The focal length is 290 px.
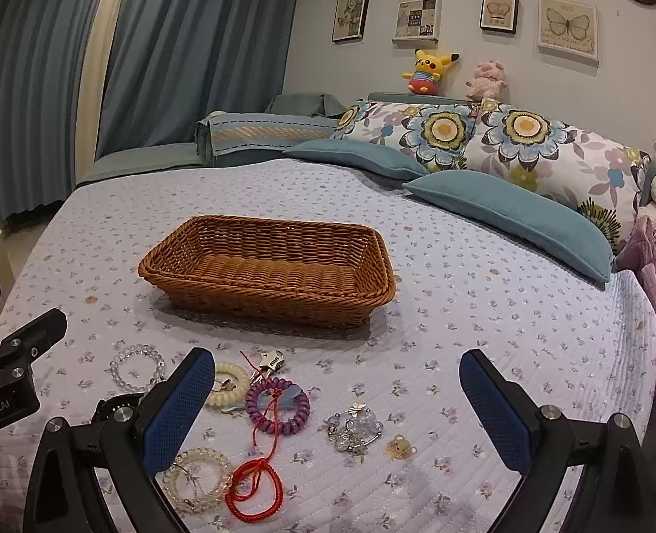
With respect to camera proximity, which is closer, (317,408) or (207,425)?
(207,425)

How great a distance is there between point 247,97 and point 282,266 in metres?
2.348

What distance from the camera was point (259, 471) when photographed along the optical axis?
16.0cm

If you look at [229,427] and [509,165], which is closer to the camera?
[229,427]

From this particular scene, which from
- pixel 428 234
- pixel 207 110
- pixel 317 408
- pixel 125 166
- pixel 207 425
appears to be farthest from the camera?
pixel 207 110

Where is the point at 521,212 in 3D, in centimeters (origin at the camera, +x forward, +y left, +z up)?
(60.5, -48.0, 13.5)

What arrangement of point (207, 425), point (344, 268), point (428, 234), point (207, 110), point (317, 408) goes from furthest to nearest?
1. point (207, 110)
2. point (428, 234)
3. point (344, 268)
4. point (317, 408)
5. point (207, 425)

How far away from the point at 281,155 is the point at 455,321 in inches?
46.21

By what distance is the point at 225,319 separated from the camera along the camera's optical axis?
0.315 meters

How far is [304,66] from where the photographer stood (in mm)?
1968

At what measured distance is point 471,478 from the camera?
154 mm

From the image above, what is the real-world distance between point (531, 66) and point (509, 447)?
1412mm

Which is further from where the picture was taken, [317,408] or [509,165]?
[509,165]

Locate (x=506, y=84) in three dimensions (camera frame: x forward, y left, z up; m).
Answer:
(0.885, -0.744, 0.774)

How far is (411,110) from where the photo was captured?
3.478 feet

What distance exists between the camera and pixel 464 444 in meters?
0.184

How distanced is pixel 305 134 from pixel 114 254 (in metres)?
1.165

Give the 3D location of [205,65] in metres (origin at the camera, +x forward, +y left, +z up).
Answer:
(1.788, 1.001, 1.598)

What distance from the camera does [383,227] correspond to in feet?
2.131

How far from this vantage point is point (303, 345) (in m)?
0.294

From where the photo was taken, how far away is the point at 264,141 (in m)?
1.231

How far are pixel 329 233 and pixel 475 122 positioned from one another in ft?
2.888

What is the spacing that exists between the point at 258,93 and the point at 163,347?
2.532 metres
